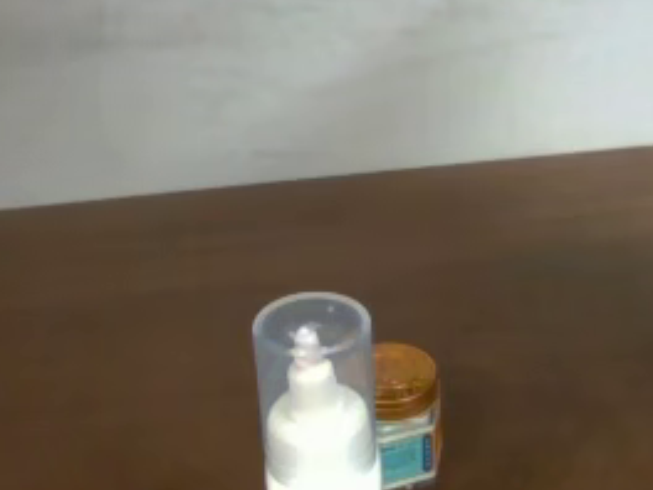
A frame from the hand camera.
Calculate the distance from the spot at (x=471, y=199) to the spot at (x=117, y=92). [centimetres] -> about 27.2 centimetres
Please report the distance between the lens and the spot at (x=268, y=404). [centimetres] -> about 19.6 centimetres
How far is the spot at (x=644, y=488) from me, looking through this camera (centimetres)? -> about 32.0 centimetres
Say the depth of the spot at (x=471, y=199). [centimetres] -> about 57.6 centimetres
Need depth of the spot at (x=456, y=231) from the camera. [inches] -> about 21.1 inches
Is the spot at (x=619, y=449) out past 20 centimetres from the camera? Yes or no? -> yes
